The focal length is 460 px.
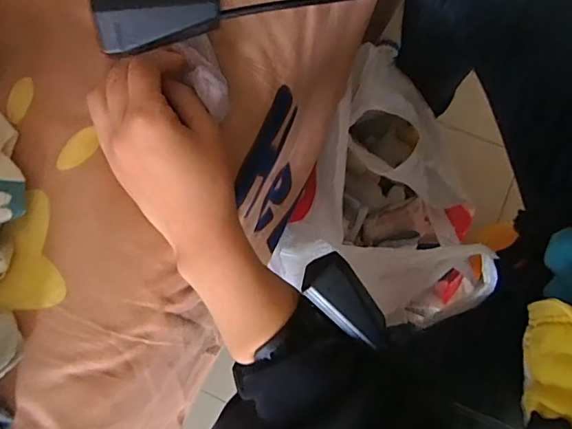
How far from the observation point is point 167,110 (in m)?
0.29

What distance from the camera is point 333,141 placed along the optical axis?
1.756 ft

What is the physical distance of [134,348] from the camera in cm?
33.2

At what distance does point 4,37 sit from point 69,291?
0.19 meters

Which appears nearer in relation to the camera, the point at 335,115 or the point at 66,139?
the point at 66,139

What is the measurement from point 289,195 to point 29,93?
0.29m

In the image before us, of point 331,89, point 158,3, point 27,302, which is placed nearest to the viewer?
point 158,3

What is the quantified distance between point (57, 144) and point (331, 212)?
0.968 feet

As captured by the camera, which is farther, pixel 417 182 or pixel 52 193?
pixel 417 182

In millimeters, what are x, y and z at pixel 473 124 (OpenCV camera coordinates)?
(340, -164, 841)

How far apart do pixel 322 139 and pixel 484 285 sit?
0.762ft

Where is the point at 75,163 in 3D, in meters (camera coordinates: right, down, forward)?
(-0.145, -0.035, 0.320)

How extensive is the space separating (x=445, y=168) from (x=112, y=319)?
1.498 ft

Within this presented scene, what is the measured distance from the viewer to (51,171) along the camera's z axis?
31.7 centimetres

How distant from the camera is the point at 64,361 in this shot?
29.9 cm

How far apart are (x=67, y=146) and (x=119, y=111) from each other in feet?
0.19

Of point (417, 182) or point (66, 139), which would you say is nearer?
point (66, 139)

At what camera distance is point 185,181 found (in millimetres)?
291

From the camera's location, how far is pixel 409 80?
0.58 m

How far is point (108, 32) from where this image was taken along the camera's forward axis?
0.26 metres

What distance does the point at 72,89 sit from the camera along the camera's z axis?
0.33 metres

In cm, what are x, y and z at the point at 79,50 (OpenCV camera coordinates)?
(-14.6, -11.6, 32.8)

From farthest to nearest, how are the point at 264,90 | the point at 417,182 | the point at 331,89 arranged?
the point at 417,182
the point at 331,89
the point at 264,90
